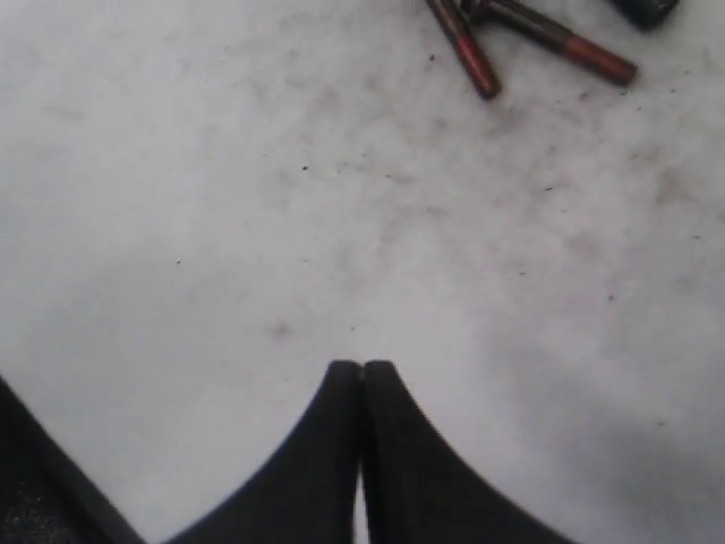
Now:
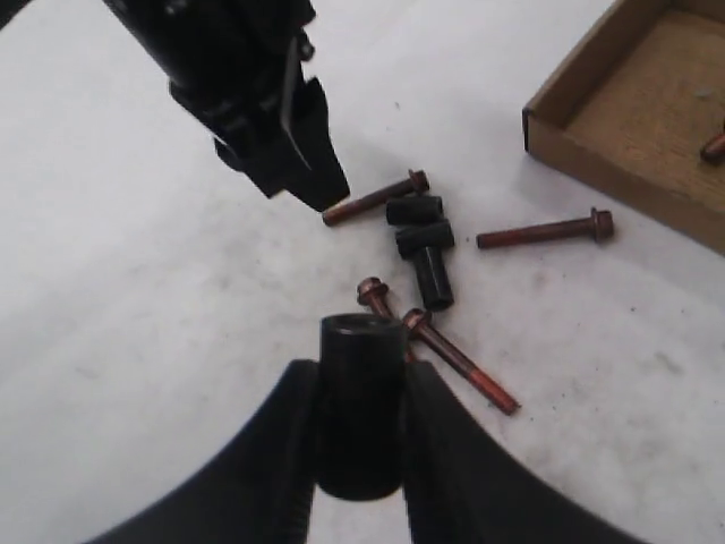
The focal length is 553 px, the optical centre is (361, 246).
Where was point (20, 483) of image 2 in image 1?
[20, 242]
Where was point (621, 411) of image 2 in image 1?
out of view
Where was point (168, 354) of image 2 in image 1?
[152, 81]
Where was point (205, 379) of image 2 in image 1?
[204, 107]
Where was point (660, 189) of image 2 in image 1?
out of view
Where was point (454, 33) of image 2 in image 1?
out of view
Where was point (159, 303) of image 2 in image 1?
[127, 16]
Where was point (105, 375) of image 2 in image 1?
[84, 114]
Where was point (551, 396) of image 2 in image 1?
[664, 81]
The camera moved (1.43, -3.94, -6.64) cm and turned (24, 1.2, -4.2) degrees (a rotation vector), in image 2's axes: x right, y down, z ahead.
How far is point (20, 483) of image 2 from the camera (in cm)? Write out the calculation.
Match in image 1: (20, 242)
Lens distortion: small
With the camera's turn undone = (20, 242) rotated by (-24, -1.2, 4.2) degrees = (-33, 459)
Disparity in x = -33 - 20 = -53 px
Pixels from centre = -33 - 361 = -394 px
Depth = (focal length × move right - pixels from centre × move ahead) / disparity = (553 × 1.43 - (-394) × (-6.64)) / (-53) = (790.79 - 2616.16) / (-53) = -1825.37 / (-53) = 34.4 cm
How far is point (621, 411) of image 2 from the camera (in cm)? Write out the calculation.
Match in image 1: out of view, so can't triangulate
Depth by eye ≈ 27.8 cm
